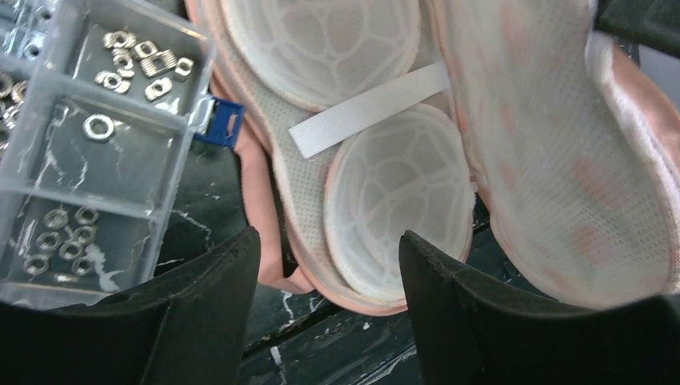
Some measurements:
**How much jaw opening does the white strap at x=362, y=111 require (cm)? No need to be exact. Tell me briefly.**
That'd be about 2 centimetres.

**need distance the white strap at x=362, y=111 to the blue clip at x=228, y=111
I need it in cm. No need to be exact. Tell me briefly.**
About 9 centimetres.

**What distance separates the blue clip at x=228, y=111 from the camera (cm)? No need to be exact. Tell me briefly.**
I'd estimate 20 centimetres.

